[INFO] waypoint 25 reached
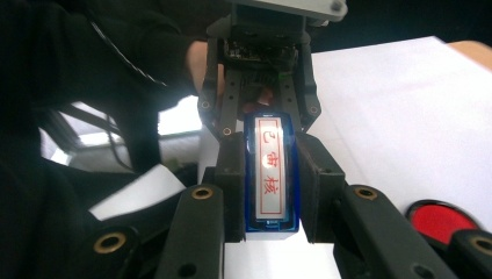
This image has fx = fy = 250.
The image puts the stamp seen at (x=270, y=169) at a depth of 4 inches.
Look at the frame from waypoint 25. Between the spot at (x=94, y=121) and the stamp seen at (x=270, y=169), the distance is 55 inches.
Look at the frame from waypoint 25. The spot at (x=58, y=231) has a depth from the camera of 10 inches.
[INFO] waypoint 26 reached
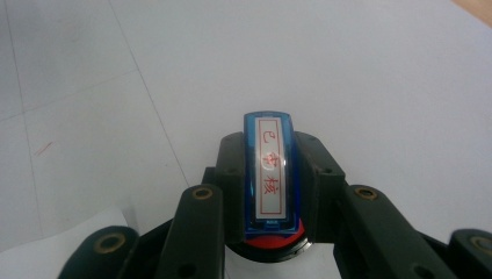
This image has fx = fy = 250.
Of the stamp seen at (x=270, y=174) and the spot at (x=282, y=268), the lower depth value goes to the stamp seen at (x=270, y=174).
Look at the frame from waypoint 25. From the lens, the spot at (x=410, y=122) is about 14 inches away.
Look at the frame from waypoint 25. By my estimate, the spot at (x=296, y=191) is 4 inches from the camera.
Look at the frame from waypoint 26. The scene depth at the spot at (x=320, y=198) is 3 inches.
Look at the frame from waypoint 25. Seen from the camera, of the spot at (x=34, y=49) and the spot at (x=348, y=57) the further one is the spot at (x=348, y=57).
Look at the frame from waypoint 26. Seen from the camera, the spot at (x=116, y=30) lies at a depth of 9 inches.
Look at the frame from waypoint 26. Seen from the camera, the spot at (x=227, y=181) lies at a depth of 3 inches.
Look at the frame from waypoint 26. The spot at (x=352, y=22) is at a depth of 9 inches.
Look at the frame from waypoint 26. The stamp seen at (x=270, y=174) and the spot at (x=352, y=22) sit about 8 inches from each other.
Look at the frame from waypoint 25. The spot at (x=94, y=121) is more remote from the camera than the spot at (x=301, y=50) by 42 inches.
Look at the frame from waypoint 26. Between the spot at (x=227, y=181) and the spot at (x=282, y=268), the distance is 4 inches.
